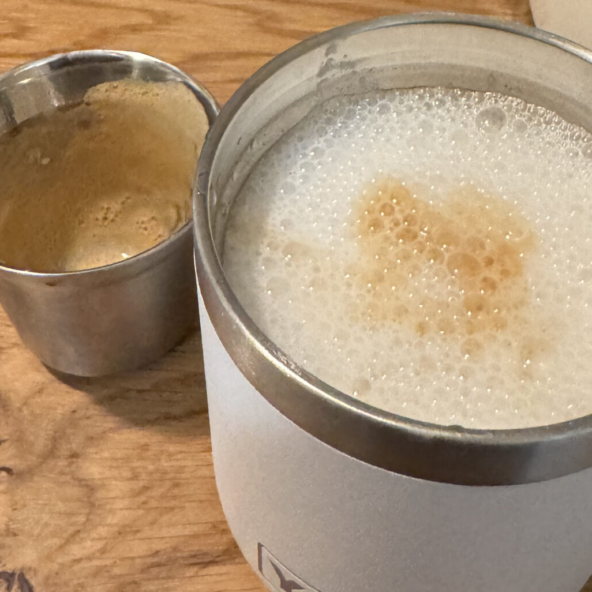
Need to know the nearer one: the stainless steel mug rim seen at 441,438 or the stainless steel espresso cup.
The stainless steel mug rim
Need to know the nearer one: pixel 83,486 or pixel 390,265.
Pixel 390,265
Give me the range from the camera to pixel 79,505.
Approx. 349 mm
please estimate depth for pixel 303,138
Approx. 330 mm
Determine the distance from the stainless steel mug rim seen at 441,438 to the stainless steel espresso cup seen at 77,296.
Approx. 117 mm
